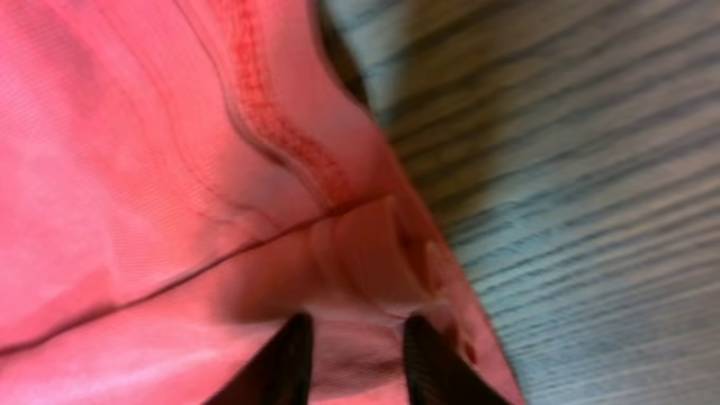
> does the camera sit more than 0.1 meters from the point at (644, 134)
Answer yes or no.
No
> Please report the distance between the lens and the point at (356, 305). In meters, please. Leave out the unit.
0.089
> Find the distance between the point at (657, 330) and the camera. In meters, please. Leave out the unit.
0.093
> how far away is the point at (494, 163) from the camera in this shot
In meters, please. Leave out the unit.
0.077
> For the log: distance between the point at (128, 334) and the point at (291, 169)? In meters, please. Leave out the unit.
0.077
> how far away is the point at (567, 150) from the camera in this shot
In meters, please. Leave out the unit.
0.074
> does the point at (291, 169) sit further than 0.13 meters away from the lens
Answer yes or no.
No
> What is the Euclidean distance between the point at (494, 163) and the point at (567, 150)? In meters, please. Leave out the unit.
0.015
